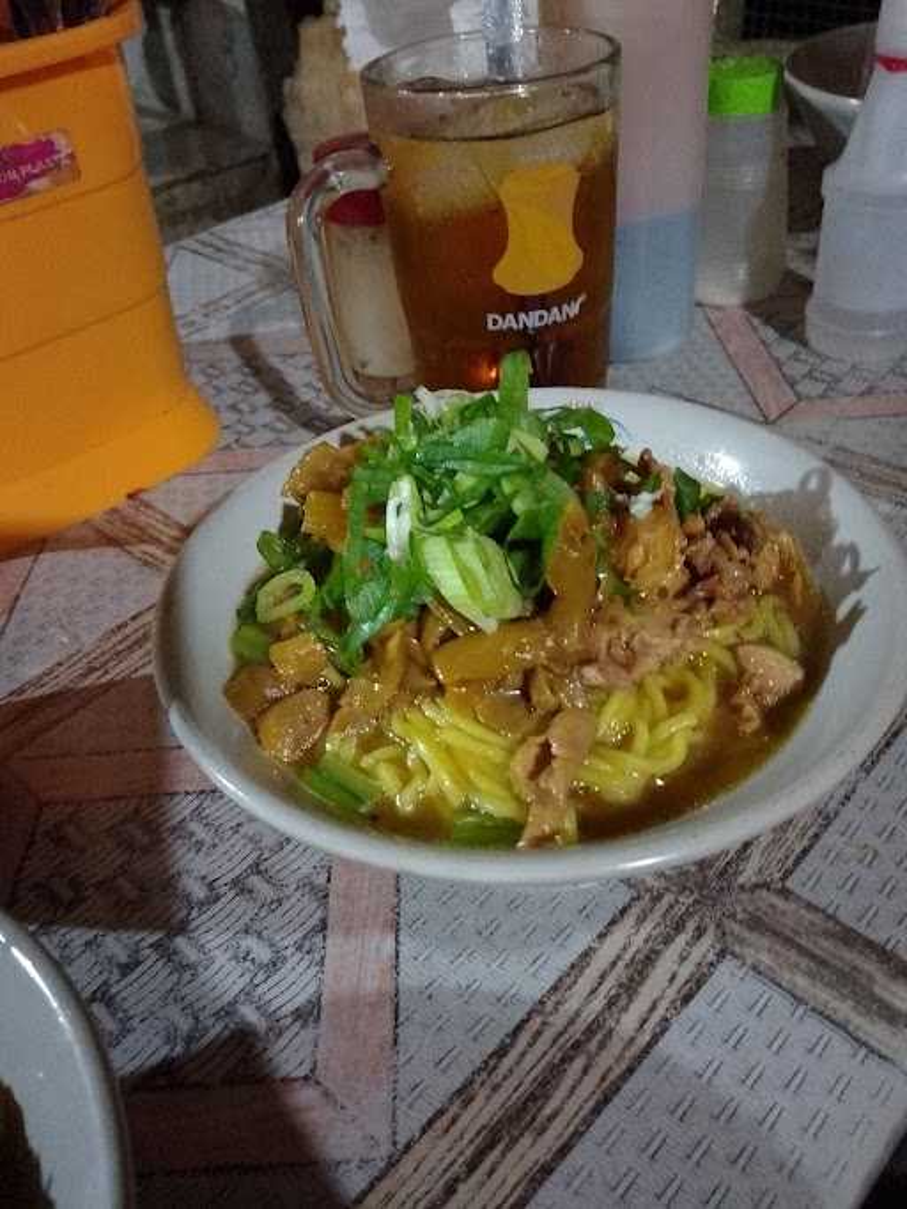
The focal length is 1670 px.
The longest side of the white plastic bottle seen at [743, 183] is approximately 11 cm.
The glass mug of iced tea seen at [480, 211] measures 11 cm across.
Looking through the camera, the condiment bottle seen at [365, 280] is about 68 cm away.
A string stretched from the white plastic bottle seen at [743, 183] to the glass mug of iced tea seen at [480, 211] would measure 16 cm.
